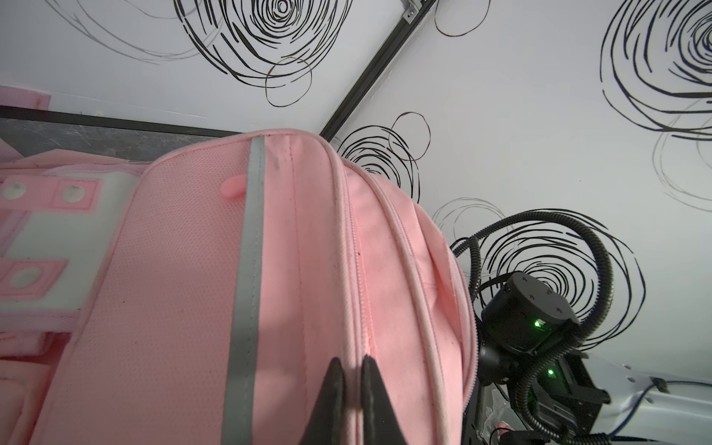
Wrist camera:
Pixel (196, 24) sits 14.7 inches from the camera.
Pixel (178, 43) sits 14.8 inches from the camera.
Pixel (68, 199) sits 7.0 inches from the camera.
